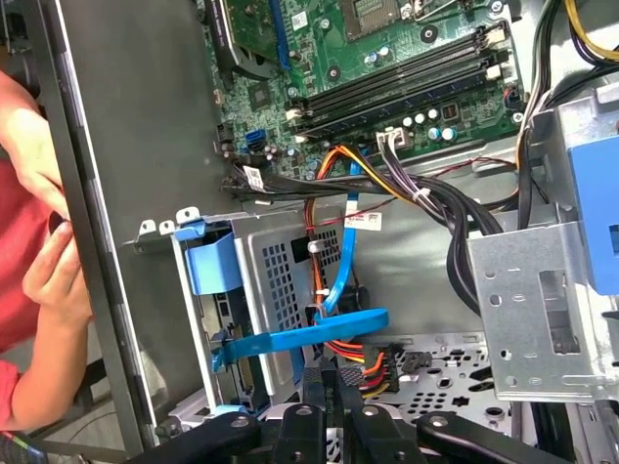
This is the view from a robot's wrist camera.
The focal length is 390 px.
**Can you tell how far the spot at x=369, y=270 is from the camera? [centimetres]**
33.7 centimetres

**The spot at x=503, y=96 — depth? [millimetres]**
258 millimetres

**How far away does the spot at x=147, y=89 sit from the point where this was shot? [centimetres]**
29.6 centimetres

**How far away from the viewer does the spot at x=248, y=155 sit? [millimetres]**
326 millimetres

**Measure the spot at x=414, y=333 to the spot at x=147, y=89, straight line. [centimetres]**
29.0 centimetres

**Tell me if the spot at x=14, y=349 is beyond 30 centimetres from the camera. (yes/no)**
yes

